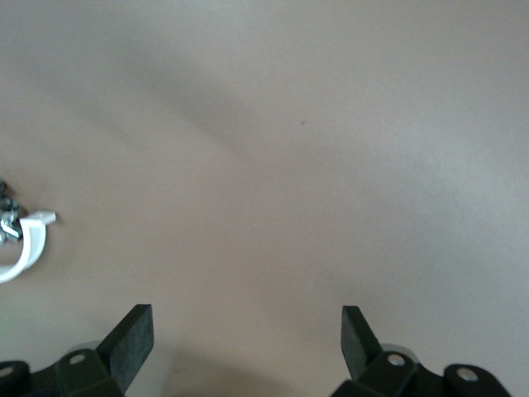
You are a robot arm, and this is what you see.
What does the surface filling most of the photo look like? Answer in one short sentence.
It is a plain, smooth, greyish-beige surface.
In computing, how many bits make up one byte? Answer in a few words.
Eight bits
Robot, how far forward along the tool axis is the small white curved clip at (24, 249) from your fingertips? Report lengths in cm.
20.4 cm.
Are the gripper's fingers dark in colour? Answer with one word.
Yes
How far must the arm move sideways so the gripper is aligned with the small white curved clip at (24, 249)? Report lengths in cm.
Left: 27.2 cm.
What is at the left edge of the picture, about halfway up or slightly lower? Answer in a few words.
A white curved piece with metal parts
